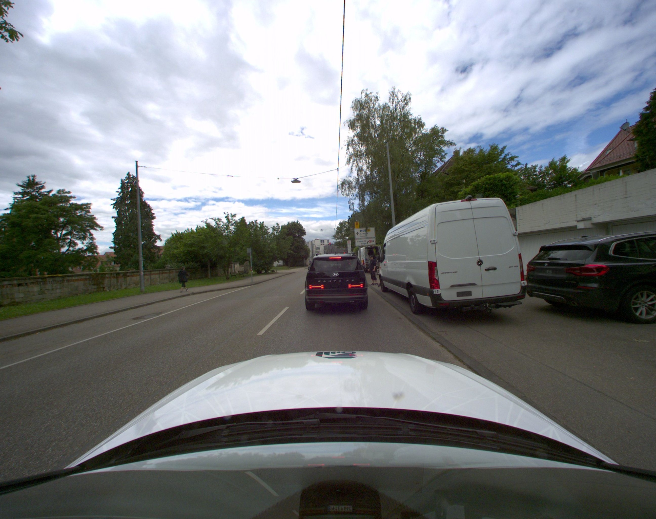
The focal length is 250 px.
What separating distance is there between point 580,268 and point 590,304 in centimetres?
68

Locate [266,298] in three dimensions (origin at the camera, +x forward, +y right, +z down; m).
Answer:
(10.52, -2.81, 1.69)

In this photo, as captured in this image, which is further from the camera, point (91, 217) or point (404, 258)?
point (91, 217)

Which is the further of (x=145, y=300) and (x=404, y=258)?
(x=145, y=300)

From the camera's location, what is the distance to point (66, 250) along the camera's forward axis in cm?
4323

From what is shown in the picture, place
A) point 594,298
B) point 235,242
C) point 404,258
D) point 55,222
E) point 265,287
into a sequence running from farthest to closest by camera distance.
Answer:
point 55,222
point 235,242
point 265,287
point 404,258
point 594,298

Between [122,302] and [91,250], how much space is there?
44.4 meters

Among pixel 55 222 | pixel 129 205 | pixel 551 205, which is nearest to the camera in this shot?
pixel 551 205

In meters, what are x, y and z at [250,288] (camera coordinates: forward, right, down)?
(16.95, -5.69, 2.04)

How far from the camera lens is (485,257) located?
5018 millimetres

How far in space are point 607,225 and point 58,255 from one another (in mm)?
55515

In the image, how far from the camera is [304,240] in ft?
210

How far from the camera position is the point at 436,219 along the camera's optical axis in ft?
17.0

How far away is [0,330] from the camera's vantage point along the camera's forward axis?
716 centimetres

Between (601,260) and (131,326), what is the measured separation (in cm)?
1152

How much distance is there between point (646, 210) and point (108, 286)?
2646 centimetres

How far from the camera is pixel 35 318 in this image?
878 cm

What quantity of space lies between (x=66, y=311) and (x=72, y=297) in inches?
219

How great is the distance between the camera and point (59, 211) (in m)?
36.0

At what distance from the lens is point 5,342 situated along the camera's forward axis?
6250 millimetres

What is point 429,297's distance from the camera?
529cm

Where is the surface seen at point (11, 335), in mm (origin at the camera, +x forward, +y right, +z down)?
(6533, -8553, 2030)

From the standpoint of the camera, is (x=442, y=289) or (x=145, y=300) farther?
(x=145, y=300)
